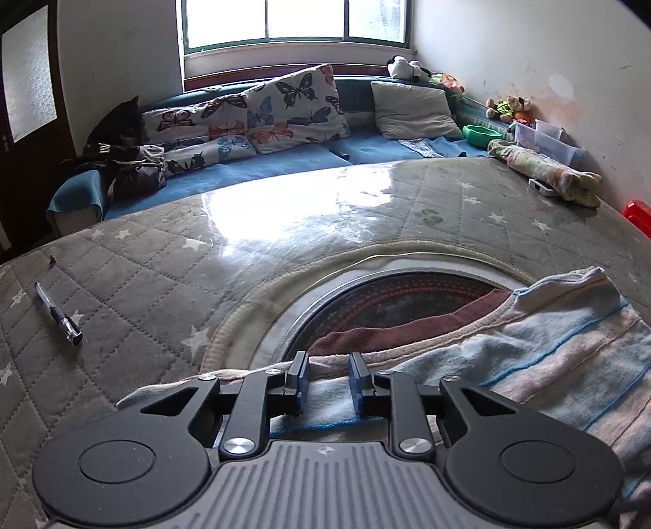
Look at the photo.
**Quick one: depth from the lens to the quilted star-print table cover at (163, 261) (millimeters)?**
252 millimetres

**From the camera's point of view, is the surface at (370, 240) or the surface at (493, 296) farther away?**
the surface at (370, 240)

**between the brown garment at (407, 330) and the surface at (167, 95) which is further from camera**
the surface at (167, 95)

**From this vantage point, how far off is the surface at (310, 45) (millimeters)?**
1939 millimetres

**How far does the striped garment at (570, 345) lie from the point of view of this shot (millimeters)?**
160 millimetres

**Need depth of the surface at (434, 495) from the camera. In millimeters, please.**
49 millimetres

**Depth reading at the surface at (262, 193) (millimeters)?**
349 millimetres

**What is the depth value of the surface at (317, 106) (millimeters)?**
1541 millimetres

